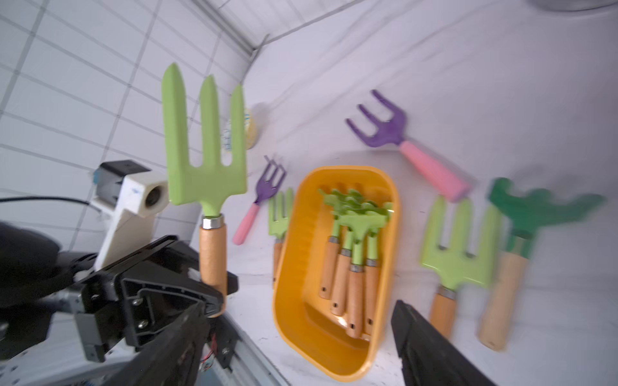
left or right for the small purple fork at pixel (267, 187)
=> left
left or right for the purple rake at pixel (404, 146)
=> right
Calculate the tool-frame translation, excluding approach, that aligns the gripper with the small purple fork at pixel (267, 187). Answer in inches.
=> left: 3.3 inches, down: 5.1 inches
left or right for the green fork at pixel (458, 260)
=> right
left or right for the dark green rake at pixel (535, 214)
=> right
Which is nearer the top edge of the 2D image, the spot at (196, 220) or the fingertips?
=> the spot at (196, 220)
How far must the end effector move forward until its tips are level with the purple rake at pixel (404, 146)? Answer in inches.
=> roughly 9.8 inches
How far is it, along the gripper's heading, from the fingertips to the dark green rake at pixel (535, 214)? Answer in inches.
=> roughly 5.0 inches
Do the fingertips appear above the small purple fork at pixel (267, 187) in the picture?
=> no
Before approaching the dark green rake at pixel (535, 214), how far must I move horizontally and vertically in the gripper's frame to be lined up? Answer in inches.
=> right: 9.3 inches, down: 1.1 inches
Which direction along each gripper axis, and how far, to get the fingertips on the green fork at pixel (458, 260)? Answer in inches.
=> right: 7.0 inches, down: 3.4 inches, forward: 5.0 inches
